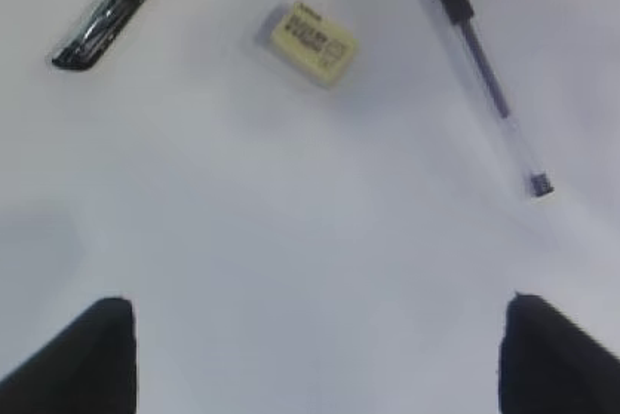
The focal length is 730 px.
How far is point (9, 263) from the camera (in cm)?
27.2
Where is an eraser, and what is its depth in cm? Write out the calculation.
Location: (310, 43)
Endpoints: (278, 19), (346, 67)
Apparent size = √((346 − 278)² + (67 − 19)²) = 83 px
Actual size ≈ 3.4 cm
Distance = focal length × actual size / apparent size = 730 × 3.4 / 83 = 29.9 cm
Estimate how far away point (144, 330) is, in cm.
27.6
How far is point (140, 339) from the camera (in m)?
0.275
